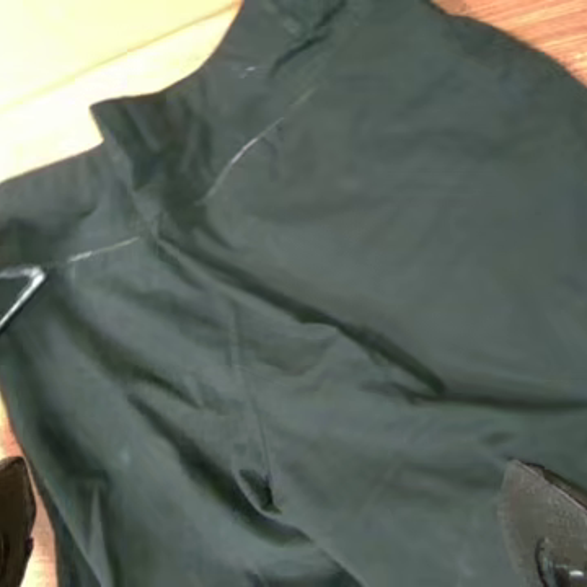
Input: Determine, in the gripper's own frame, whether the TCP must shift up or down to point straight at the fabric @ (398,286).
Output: Shift down.
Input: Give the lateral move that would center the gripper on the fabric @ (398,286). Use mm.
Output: It's 79 millimetres right.
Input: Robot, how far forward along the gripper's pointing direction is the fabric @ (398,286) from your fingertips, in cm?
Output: 25.6 centimetres more.
